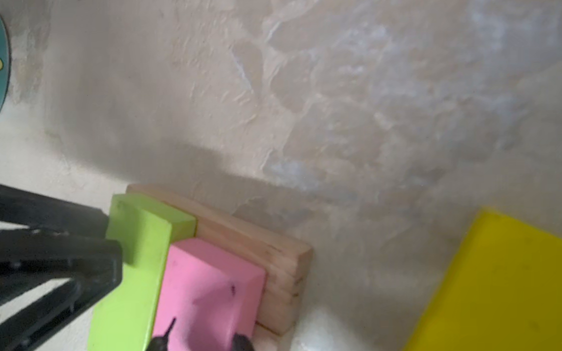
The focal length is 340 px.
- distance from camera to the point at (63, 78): 6.5 in
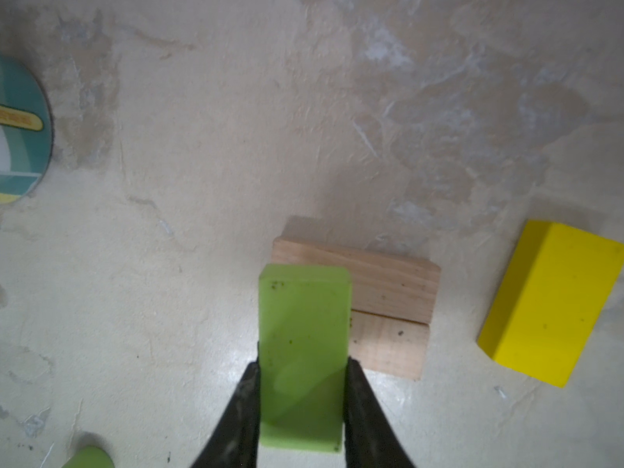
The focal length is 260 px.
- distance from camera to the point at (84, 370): 6.2 in
